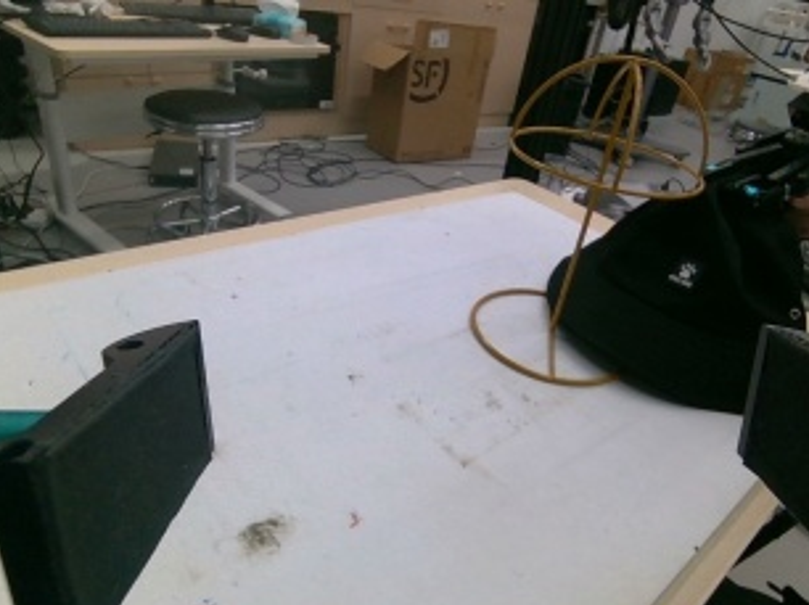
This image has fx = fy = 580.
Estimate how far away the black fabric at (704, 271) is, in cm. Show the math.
True size ≈ 20.3 cm
Opposite edges: (627, 379), (754, 203)
Size in the image = √((754 - 627)² + (379 - 203)²) = 217 px
Distance = focal length × true size / size in the image = 580 × 20.3 / 217 = 54.3 cm
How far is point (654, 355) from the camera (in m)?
0.509
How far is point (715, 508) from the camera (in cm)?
40.9
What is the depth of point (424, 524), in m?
0.358
